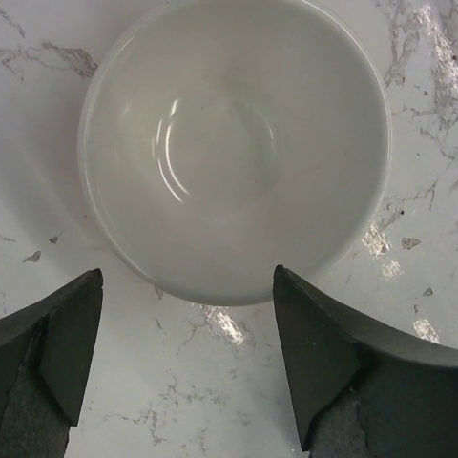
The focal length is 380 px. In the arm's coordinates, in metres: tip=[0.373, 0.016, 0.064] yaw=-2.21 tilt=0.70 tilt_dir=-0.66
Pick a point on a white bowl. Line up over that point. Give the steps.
White bowl: at (236, 121)
Going straight down, the gripper lands at: (187, 277)
Offset right in the image: about 0.024 m
Offset up in the image: about 0.064 m
Image right, in the arm's axes = (cos(yaw), sin(yaw)) = (cos(-2.21), sin(-2.21)) = (-0.597, -0.803)
Image up, in the arm's axes = (-sin(yaw), cos(yaw)) = (0.803, -0.597)
Move = offset right * image right + offset up * image up = 0.024 * (-0.597, -0.803) + 0.064 * (0.803, -0.597) = (0.037, -0.057) m
Target = tip + move = (0.373, 0.016) + (0.037, -0.057) = (0.410, -0.041) m
Length of the move = sqrt(0.037^2 + (-0.057)^2) = 0.068 m
Lined up before the move (within 0.02 m)? 0.068 >= 0.02, so no
